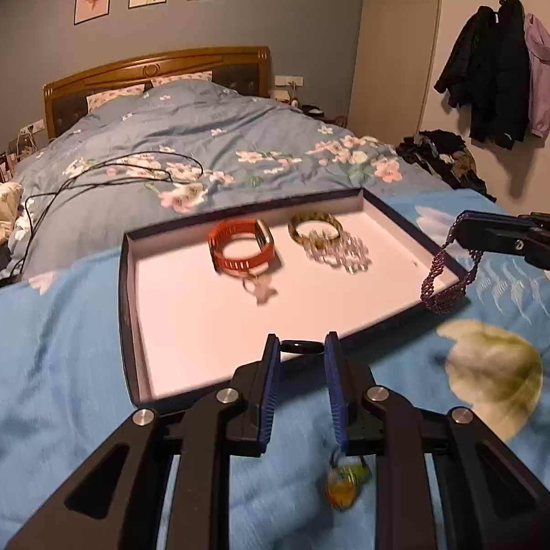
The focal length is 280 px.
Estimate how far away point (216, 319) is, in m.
0.215
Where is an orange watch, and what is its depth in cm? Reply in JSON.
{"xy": [227, 229], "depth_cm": 28.5}
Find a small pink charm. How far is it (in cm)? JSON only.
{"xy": [262, 290], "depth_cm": 23.5}
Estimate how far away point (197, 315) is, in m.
0.215
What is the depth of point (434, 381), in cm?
18.6
